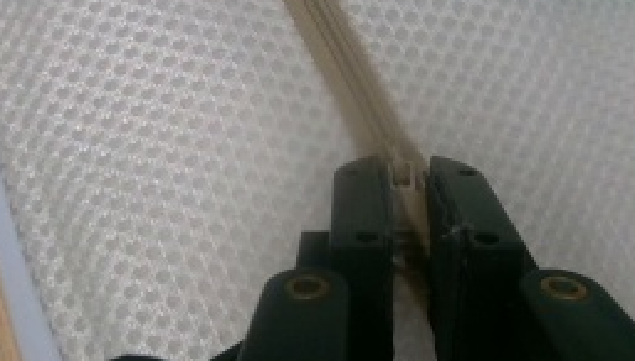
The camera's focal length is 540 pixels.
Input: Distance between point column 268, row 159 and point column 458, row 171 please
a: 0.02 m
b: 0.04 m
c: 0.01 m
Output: b
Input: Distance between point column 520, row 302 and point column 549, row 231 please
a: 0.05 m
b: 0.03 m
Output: a
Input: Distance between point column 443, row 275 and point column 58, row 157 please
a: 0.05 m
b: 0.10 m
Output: b
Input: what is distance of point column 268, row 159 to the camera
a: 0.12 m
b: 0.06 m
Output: a
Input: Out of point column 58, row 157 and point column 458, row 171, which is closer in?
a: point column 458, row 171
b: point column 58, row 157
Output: a
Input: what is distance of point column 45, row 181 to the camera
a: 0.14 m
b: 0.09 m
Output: a
